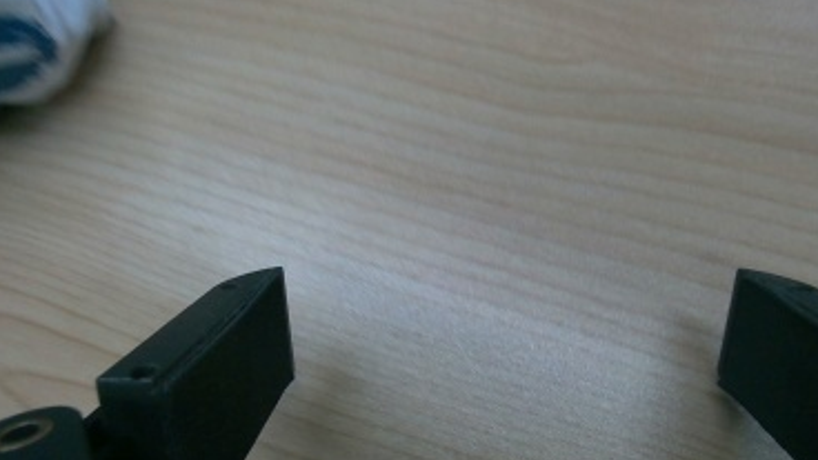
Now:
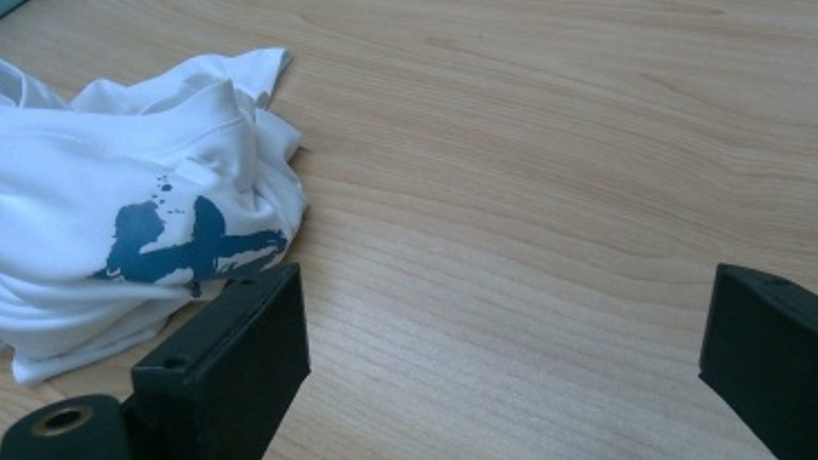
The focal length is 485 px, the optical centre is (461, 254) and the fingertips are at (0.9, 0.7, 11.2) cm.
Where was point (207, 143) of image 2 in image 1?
out of view
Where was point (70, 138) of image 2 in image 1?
out of view
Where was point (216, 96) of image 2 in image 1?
out of view
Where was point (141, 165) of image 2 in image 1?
out of view
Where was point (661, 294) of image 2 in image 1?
[578, 105]
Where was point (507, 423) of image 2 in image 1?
[375, 273]
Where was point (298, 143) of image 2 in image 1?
out of view
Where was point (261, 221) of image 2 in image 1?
[3, 4]
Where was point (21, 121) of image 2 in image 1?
out of view
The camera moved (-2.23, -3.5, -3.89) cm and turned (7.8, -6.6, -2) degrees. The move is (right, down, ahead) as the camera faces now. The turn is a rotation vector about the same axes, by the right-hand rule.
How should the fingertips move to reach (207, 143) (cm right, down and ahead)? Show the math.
In image 1: out of view, so can't triangulate
Estimated depth: about 16.8 cm
Right of the camera = (x - centre x) * depth / focal length = (207 - 461) * 16.8 / 485 = -8.8 cm
Down from the camera = (y - centre y) * depth / focal length = (143 - 254) * 16.8 / 485 = -3.8 cm
From the fingertips = (right, down, depth) - fingertips = (-8.8, -3.8, 16.8) - (0.9, 0.7, 11.2) = (-9.7, -4.5, 5.6) cm
Between the fingers? no
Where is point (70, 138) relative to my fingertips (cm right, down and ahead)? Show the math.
In image 1: out of view, so can't triangulate
Estimated depth: about 16.7 cm
Right of the camera = (x - centre x) * depth / focal length = (70 - 461) * 16.7 / 485 = -13.5 cm
Down from the camera = (y - centre y) * depth / focal length = (138 - 254) * 16.7 / 485 = -4.0 cm
From the fingertips = (right, down, depth) - fingertips = (-13.5, -4.0, 16.7) - (0.9, 0.7, 11.2) = (-14.4, -4.7, 5.5) cm
Between the fingers? no
